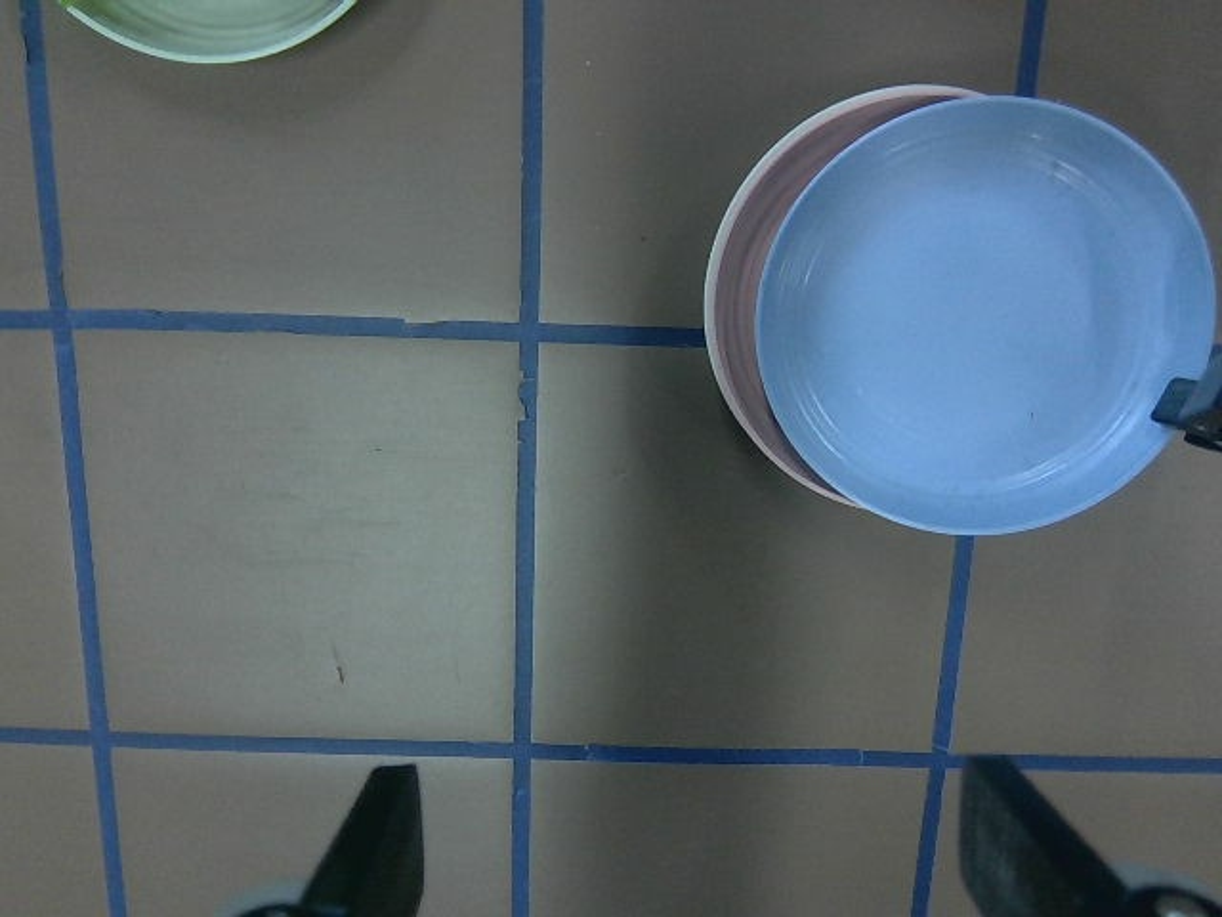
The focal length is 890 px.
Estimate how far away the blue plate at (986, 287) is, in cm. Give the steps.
Real span ≈ 19.8 cm
Edges: (986, 98), (986, 532)
Apparent span = 532 - 98 = 434 px
Depth = focal length · real span / apparent span = 890 · 19.8 / 434 = 40.6 cm
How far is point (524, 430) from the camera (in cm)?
47.0
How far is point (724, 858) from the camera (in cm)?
52.7
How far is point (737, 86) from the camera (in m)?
0.44
